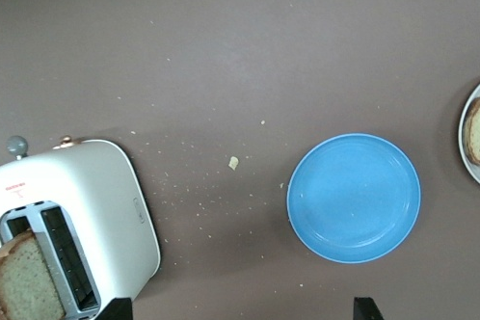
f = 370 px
Is the straight-line separation between the blue plate at (354, 200) and the gripper's fingertips more than 200mm? True or false? Answer: True
Quick check: is the white toaster within 200mm of the fingertips on the gripper, as the crow flies? True or false? Answer: False
